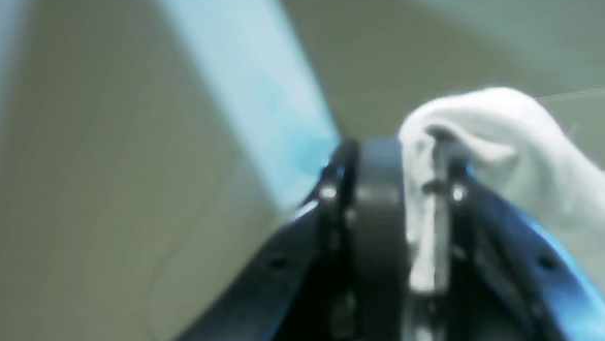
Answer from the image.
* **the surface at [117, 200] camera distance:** 53.2 cm
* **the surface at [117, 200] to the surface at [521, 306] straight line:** 49.3 cm
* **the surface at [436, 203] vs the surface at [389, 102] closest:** the surface at [436, 203]
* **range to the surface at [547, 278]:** 7.5 cm
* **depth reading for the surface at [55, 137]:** 49.5 cm
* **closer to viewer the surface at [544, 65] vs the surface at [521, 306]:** the surface at [521, 306]
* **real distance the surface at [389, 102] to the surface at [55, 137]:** 30.8 cm
